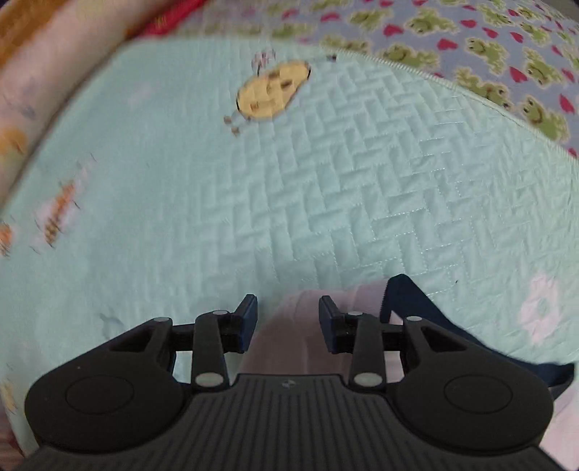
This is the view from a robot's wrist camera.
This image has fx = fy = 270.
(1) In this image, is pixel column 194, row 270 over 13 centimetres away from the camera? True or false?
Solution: true
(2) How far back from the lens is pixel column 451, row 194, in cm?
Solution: about 18.5 centimetres
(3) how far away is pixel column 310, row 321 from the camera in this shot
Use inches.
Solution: about 7.0 inches
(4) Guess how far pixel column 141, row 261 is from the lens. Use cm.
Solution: about 24.2 centimetres
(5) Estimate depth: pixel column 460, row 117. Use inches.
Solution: about 7.9 inches
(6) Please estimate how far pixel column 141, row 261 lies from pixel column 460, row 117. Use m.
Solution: about 0.344 metres
